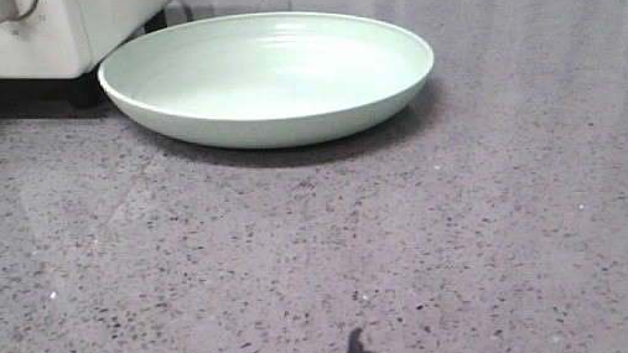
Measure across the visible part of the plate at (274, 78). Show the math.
Real size ~ 17.4 cm
Opposite edges: (99, 80), (424, 80)
Apparent size = 424 - 99 = 325 px
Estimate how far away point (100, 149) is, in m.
0.328
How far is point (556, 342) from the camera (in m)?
0.199
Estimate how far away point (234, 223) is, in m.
0.264
